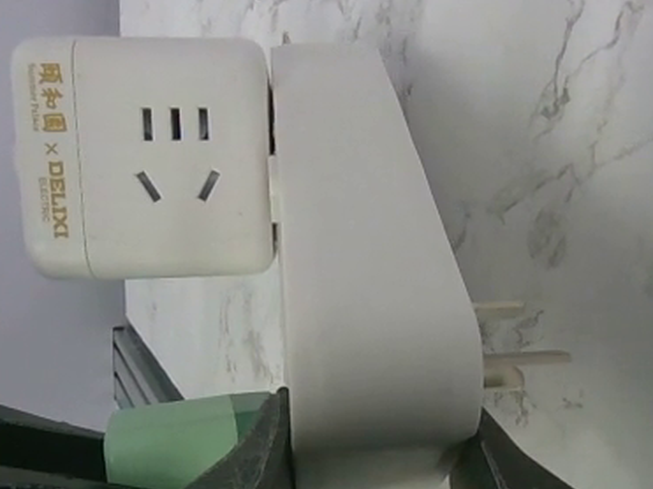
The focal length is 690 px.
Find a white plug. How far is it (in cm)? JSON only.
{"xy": [143, 132], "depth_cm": 16.1}
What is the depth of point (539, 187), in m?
0.159
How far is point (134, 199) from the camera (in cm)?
16.2
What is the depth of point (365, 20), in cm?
22.0
